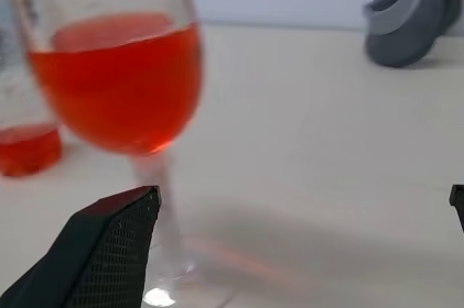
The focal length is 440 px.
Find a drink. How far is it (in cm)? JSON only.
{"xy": [119, 76], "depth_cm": 15.9}
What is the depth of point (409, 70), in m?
0.488
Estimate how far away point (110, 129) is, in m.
0.171
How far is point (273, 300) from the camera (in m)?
0.230
